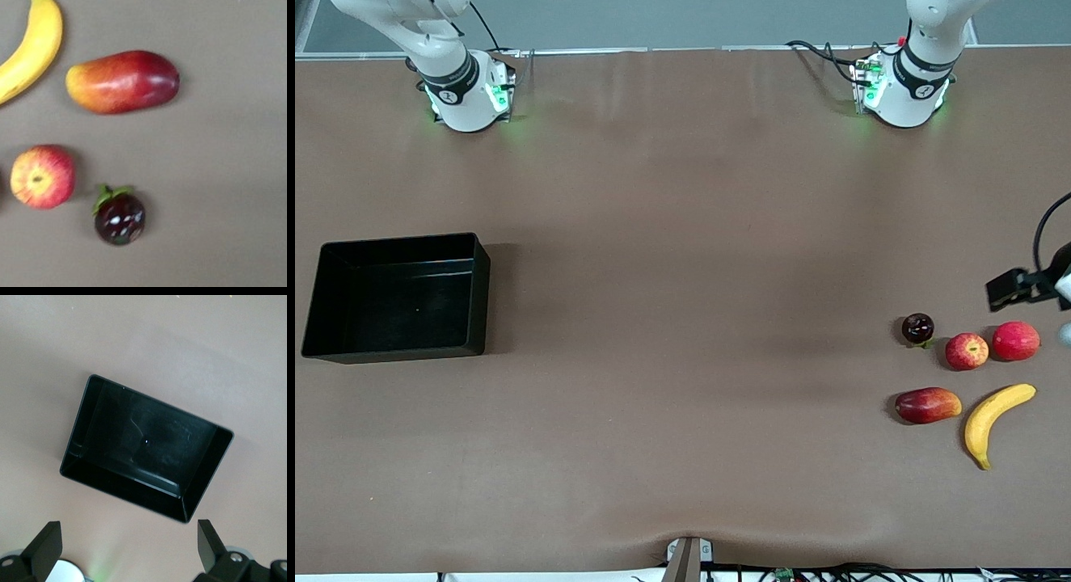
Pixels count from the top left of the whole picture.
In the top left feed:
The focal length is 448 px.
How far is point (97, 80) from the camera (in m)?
0.470
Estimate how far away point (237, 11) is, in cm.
50.1
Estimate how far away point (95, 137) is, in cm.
53.2
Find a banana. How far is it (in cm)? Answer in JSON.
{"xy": [5, 66], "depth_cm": 49.5}
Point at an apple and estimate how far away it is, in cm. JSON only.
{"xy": [43, 175], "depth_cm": 47.7}
